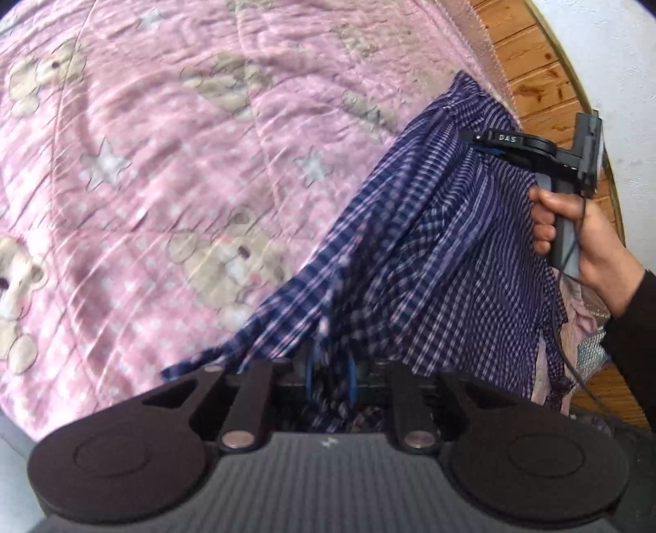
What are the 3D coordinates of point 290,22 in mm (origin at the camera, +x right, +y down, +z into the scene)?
(-35, -224, 197)

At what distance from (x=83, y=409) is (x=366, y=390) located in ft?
0.388

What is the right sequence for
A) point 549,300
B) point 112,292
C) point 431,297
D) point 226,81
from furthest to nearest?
point 549,300
point 431,297
point 226,81
point 112,292

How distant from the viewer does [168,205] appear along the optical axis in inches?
5.05

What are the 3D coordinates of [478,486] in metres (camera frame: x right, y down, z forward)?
(0.027, 0.038, 0.041)

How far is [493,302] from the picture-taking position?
292mm

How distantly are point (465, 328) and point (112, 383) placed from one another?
0.829 ft

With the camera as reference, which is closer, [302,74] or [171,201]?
[171,201]

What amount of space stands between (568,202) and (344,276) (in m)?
0.265

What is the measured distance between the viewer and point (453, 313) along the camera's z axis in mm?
237

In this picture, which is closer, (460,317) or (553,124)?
(460,317)

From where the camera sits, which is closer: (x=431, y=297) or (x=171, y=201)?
(x=171, y=201)

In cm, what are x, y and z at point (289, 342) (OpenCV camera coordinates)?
(-2.0, 3.1, 14.4)

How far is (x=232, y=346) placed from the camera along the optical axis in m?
0.134

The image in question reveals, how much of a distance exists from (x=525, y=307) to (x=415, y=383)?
38.3cm

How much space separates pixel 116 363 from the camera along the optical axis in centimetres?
10.3

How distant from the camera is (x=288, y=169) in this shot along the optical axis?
0.174 meters

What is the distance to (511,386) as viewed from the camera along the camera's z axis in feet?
1.004

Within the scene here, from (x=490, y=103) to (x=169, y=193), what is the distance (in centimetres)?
52.5

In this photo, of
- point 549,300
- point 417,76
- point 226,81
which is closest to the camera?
point 226,81

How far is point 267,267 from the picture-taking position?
0.157 metres

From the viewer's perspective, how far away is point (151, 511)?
0.108 feet

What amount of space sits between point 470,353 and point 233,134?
256 millimetres
